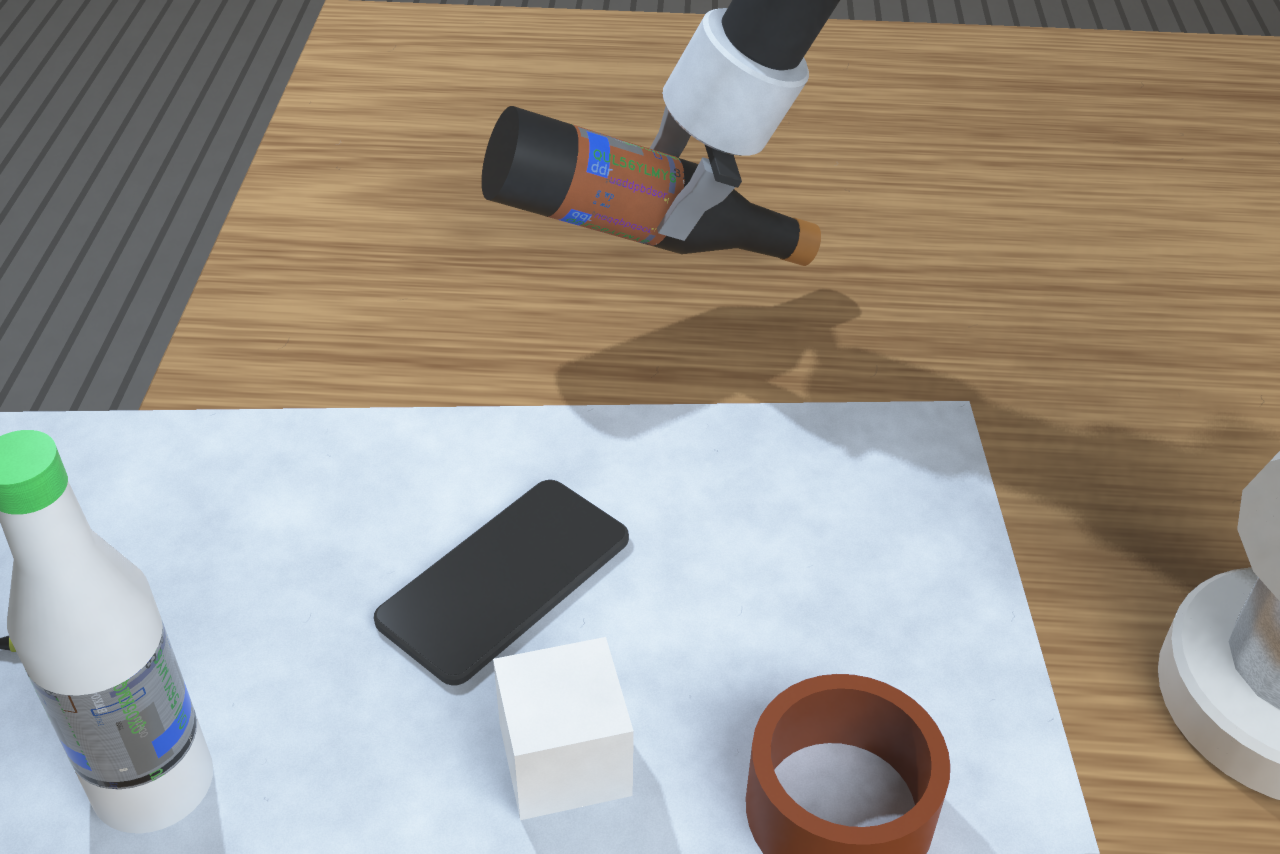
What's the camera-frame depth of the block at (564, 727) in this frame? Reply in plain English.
Looks like 667 millimetres.

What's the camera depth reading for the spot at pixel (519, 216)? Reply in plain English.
Its depth is about 1058 millimetres.

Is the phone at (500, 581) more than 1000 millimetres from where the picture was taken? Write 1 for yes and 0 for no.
0

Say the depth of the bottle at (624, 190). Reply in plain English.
Roughly 882 millimetres.

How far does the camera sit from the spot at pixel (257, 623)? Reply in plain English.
The spot at pixel (257, 623) sits about 780 millimetres away.

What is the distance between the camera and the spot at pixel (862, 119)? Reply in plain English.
1161 millimetres from the camera.

